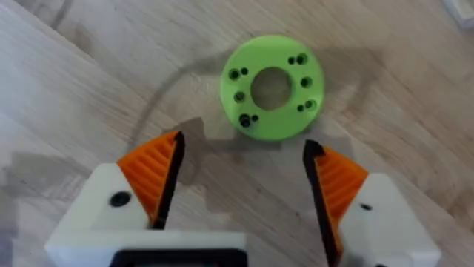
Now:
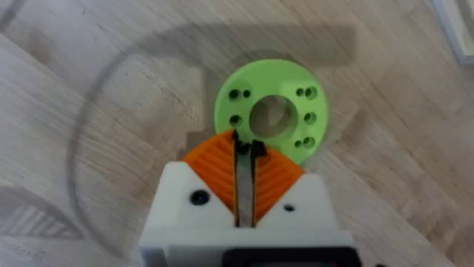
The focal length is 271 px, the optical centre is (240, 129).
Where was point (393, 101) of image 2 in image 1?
[396, 70]
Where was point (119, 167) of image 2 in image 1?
[146, 139]
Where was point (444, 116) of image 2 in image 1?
[453, 83]
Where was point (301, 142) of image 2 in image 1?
[303, 105]
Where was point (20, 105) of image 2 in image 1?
[69, 88]
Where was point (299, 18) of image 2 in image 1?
out of view
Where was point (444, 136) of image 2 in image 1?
[455, 103]
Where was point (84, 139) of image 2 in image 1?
[118, 115]
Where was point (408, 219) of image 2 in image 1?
[426, 192]
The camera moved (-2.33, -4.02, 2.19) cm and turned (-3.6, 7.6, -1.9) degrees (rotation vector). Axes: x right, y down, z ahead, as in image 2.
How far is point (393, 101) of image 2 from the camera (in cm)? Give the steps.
In image 1: (396, 70)
Lens distortion: small
With the camera's turn undone = (396, 70) rotated by (3.6, -7.6, 1.9) degrees = (355, 61)
Parallax in y = 61 − 101 = -40 px
Pixels from centre = 61 − 129 = -68 px
Depth = (focal length × move down − pixels from centre × move ahead) ÷ parallax = (271 × (-4.02) − (-68) × 2.19) ÷ (-40) = (-1089.42 − (-148.92)) ÷ (-40) = -940.5 ÷ (-40) = 23.5 cm
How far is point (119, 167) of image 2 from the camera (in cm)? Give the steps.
In image 1: (146, 139)
Lens distortion: small
With the camera's turn undone = (146, 139) rotated by (3.6, -7.6, 1.9) degrees = (104, 118)
Parallax in y = 118 − 167 = -49 px
Pixels from centre = 118 − 129 = -11 px
Depth = (focal length × move down − pixels from centre × move ahead) ÷ parallax = (271 × (-4.02) − (-11) × 2.19) ÷ (-49) = (-1089.42 − (-24.09)) ÷ (-49) = -1065.33 ÷ (-49) = 21.7 cm
